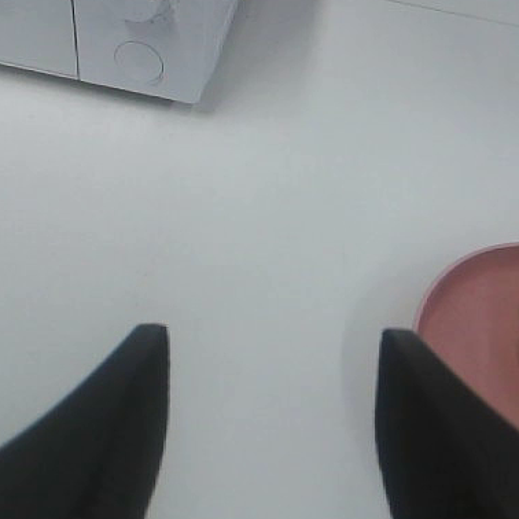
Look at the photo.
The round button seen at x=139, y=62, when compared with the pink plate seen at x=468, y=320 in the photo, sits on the left.
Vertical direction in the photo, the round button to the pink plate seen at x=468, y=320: down.
